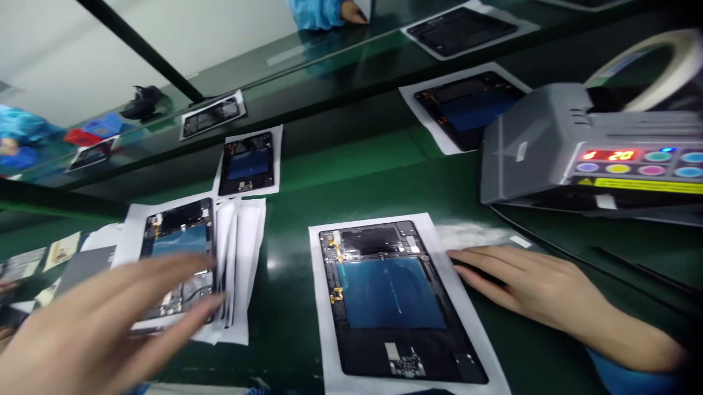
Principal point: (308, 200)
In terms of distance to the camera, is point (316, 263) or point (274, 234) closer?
point (316, 263)

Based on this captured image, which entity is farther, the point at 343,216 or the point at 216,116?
the point at 216,116

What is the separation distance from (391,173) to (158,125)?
1224 millimetres

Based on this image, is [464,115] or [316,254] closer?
[316,254]

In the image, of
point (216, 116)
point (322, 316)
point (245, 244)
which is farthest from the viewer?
point (216, 116)

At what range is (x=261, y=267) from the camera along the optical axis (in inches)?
13.32

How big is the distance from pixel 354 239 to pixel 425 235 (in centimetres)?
10.6

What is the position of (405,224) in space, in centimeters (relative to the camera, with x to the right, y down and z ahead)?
(15.7, 5.2, 28.6)

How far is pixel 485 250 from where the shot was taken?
0.663 feet

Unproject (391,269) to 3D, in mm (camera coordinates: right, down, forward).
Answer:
(124, 138, 265)

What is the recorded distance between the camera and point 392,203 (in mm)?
311

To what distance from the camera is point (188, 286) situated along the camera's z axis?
27.6 centimetres

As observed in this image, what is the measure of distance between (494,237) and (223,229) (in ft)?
1.39

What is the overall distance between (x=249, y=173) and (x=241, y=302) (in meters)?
0.36

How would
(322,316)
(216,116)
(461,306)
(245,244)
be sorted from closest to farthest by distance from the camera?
(461,306)
(322,316)
(245,244)
(216,116)

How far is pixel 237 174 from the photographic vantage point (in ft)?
1.55

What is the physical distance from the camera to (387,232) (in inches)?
11.34

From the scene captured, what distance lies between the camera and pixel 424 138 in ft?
1.17

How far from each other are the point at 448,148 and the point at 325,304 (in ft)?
1.37

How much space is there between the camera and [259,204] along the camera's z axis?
0.38 m

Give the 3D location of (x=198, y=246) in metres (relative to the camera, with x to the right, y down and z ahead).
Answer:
(-0.188, 0.105, 0.303)

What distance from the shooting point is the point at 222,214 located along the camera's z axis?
334 mm

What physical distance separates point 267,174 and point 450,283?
421 mm
